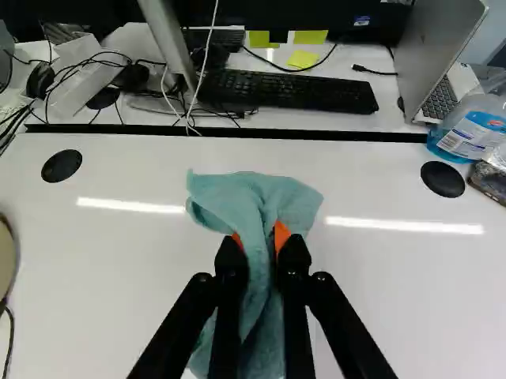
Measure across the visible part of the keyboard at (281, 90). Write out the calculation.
Real size ~ 43.4 cm
Opposite edges: (201, 87), (374, 95)
Size in the image = sqrt((374 - 201)**2 + (95 - 87)**2) = 173 px
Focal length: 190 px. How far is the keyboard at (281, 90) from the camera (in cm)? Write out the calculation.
Distance = focal length * real size / size in the image = 190 * 43.4 / 173 = 47.7 cm
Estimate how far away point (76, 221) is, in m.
0.356
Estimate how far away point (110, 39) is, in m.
0.565
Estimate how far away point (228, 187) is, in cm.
16.2
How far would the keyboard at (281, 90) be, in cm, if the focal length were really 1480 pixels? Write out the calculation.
Distance = focal length * real size / size in the image = 1480 * 43.4 / 173 = 371.3 cm
